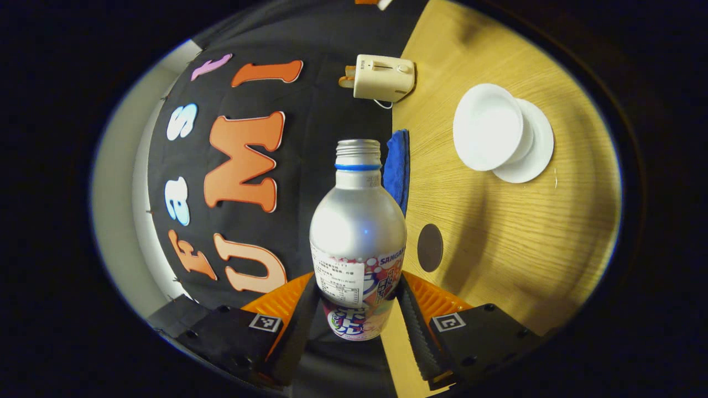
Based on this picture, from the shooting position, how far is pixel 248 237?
1.810ft

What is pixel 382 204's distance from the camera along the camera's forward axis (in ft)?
0.304

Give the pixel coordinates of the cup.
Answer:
(489, 132)

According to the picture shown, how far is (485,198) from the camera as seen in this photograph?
168 millimetres

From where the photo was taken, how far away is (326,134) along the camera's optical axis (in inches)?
21.23

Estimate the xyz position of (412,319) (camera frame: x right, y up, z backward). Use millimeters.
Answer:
(33, -74, -75)

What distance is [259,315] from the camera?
63mm

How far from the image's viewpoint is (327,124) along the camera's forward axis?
539 millimetres

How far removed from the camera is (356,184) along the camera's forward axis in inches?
3.64

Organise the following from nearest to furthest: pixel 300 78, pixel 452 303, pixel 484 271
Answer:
pixel 452 303 → pixel 484 271 → pixel 300 78

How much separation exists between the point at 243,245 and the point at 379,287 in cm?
64.6

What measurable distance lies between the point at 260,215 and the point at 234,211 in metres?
0.115

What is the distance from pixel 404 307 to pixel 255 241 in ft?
1.977

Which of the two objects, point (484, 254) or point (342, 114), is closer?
point (484, 254)

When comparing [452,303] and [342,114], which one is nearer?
[452,303]

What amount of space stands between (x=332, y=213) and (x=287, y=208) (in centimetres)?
49.2

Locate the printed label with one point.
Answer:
(342,283)

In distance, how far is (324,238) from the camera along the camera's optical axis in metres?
0.090

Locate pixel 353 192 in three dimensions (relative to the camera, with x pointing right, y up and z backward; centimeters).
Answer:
(0.0, 0.6, -9.3)
